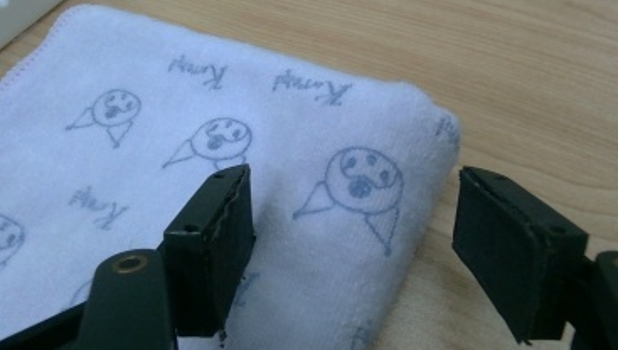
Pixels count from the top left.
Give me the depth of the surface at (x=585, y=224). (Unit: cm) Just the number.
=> 11.6
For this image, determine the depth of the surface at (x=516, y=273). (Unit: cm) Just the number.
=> 7.2
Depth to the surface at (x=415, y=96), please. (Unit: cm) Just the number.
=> 10.3
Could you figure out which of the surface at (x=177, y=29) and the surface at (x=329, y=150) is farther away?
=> surface at (x=177, y=29)
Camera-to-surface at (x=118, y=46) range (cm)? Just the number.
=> 15.3
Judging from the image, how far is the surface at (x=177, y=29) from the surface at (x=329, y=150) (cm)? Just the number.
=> 9.7
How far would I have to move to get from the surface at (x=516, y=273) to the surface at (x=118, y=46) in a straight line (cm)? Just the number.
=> 16.3
